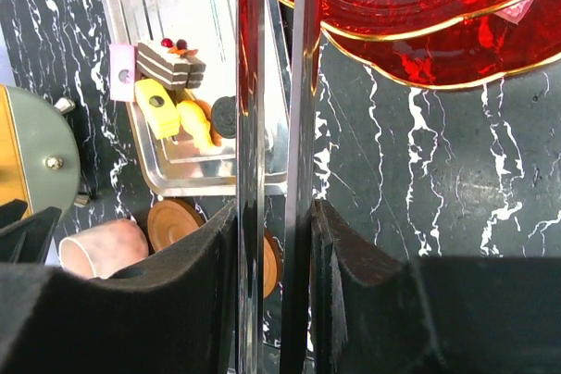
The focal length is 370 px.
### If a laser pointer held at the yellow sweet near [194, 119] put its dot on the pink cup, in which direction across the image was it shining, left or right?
left

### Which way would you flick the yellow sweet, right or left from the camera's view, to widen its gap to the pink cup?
right

